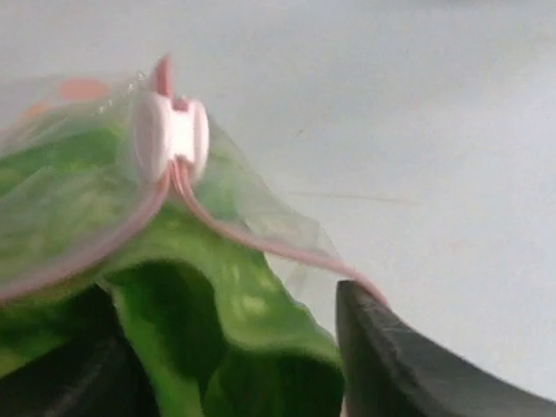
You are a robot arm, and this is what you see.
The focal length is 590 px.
Does the surface at (449, 57) appear closer to the camera than the surface at (149, 285) in this picture?
=> no
Give me the direct distance from the surface at (271, 83) to the surface at (401, 297). (in mm)
=> 162
what is distance of the surface at (549, 388) to the camera
(in mm)
=> 353
